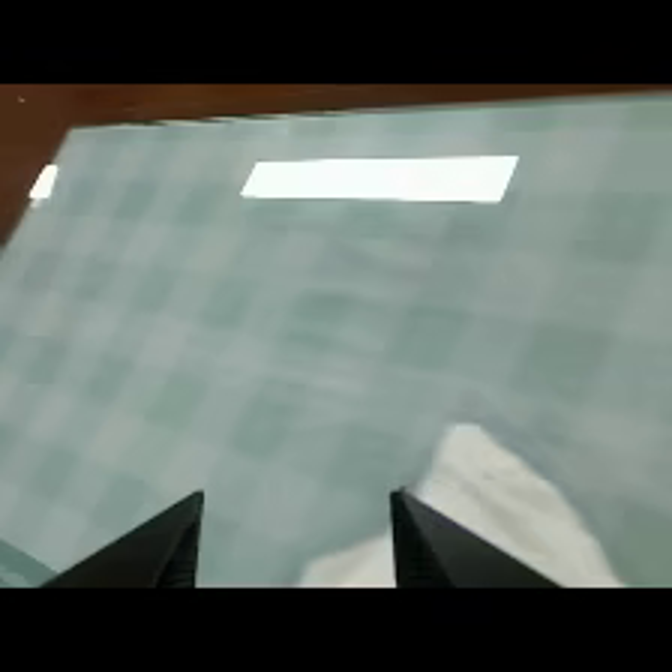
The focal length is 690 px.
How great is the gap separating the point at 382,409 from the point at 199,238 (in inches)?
8.60

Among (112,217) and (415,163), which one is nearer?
(415,163)

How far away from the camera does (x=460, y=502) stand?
0.346 meters

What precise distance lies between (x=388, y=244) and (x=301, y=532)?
0.601 feet

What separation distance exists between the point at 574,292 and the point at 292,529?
0.198 m

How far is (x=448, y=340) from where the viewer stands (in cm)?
38.2

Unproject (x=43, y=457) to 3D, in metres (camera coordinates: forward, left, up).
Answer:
(0.517, 0.186, -0.063)

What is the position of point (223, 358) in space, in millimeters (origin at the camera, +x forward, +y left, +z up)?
(462, 46, 10)

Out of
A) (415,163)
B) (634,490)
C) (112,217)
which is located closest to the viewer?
(634,490)

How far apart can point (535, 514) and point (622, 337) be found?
0.097 m

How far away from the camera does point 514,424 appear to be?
1.136 ft

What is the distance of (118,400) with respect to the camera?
498 mm

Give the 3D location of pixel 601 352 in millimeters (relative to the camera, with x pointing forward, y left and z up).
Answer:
(339, -152, 10)

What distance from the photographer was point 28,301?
0.605 m

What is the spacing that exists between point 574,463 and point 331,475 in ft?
0.421

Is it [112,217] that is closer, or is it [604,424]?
[604,424]

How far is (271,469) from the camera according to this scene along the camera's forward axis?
41.0 cm

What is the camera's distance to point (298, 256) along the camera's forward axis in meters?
0.462

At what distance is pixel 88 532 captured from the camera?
465 mm

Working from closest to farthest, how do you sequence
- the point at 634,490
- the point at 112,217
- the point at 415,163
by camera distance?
the point at 634,490 < the point at 415,163 < the point at 112,217

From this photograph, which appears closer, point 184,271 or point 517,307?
point 517,307

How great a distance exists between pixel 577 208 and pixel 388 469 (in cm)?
17.4

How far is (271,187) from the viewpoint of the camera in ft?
1.644
